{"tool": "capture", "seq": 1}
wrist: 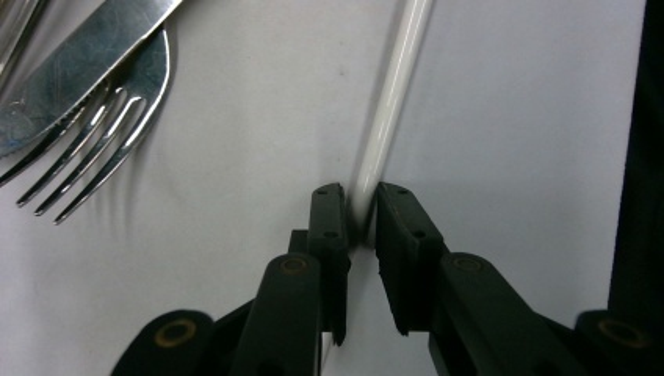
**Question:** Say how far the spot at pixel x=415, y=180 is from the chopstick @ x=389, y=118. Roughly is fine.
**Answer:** 2 centimetres

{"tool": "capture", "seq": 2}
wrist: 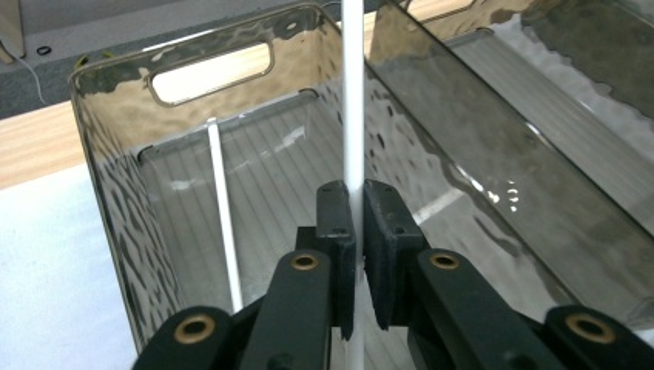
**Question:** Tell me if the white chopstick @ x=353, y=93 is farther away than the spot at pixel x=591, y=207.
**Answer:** no

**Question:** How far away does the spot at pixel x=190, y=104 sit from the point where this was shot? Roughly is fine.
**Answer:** 24 centimetres

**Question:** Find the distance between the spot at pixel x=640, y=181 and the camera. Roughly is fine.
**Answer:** 25 centimetres

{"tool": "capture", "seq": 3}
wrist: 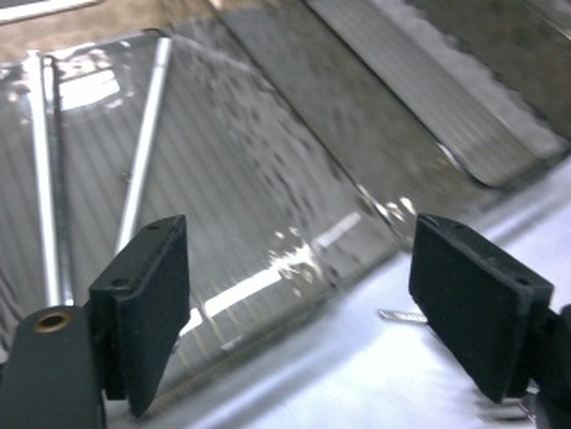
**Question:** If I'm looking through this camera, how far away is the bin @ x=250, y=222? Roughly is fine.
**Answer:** 23 centimetres

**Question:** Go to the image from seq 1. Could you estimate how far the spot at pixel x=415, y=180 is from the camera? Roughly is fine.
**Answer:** 11 centimetres

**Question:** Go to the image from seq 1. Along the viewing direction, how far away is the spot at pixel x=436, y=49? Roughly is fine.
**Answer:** 10 centimetres

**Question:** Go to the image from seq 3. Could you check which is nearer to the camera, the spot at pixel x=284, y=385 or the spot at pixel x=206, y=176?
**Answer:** the spot at pixel x=284, y=385

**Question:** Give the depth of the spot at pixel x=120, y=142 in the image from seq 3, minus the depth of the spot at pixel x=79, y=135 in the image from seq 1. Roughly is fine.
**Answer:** 14 centimetres

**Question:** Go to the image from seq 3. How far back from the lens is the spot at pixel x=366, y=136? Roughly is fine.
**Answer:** 28 centimetres

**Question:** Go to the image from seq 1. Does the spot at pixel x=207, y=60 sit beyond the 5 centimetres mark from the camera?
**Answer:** yes

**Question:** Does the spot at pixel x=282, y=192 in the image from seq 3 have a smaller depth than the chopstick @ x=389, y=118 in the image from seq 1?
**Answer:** no

